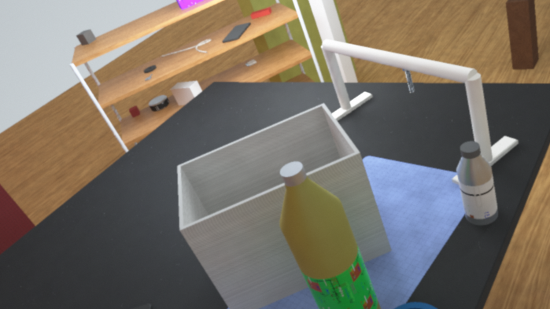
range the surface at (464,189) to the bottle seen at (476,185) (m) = 0.023
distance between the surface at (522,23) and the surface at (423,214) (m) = 1.763
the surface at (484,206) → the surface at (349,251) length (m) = 0.299
